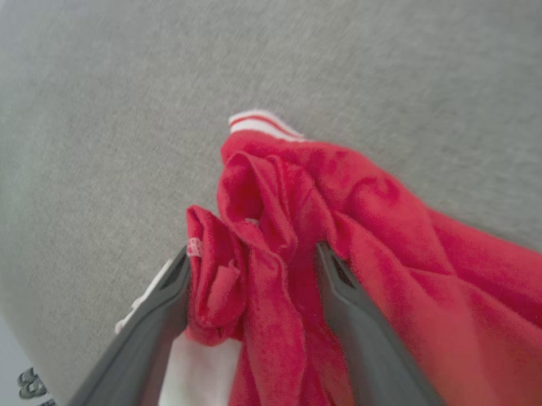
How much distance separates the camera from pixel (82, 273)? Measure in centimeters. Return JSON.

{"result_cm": 17.1}

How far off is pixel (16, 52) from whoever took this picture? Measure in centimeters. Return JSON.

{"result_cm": 25.2}

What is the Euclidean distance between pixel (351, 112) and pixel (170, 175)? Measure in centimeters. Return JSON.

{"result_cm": 10.1}

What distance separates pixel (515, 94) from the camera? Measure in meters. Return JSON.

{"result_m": 0.115}

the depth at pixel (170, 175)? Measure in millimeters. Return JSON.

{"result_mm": 156}

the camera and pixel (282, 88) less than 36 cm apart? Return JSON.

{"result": true}

